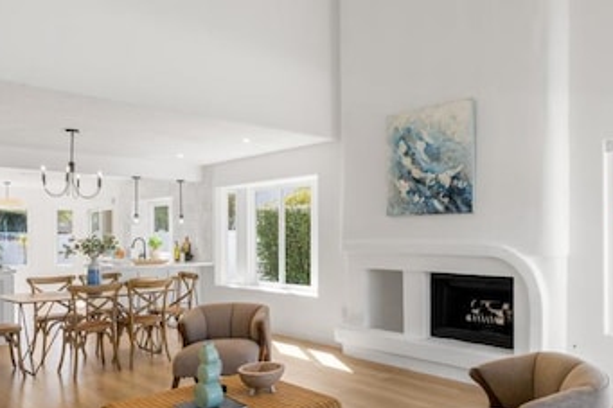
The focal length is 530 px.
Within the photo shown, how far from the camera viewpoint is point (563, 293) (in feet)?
13.1

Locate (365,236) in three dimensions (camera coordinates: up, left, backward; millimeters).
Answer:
(-339, -620, -5372)

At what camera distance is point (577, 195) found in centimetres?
397

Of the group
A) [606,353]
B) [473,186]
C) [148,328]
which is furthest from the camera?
[148,328]

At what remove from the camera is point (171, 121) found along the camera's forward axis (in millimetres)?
5060

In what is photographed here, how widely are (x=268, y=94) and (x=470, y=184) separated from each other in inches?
82.3

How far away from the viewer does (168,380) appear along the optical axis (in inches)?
189

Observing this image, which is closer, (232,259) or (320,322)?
(320,322)

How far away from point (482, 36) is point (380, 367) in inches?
124

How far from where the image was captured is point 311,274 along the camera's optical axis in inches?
261

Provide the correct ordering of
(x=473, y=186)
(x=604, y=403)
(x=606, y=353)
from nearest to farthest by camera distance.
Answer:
(x=604, y=403)
(x=606, y=353)
(x=473, y=186)

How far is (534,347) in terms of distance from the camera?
389 centimetres

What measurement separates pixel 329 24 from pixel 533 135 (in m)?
2.68

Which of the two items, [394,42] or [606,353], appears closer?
[606,353]

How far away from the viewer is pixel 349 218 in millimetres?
5557

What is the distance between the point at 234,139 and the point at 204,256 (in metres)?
2.96

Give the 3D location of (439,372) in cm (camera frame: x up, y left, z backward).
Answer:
(-154, -121, -462)

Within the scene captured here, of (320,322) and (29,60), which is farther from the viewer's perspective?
(320,322)

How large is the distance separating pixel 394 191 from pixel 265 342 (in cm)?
192

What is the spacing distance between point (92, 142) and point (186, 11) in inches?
93.7

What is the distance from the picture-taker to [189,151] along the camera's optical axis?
699 centimetres

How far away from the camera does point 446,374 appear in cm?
456

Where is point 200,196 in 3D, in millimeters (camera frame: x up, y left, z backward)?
(85, 1595, -8514)
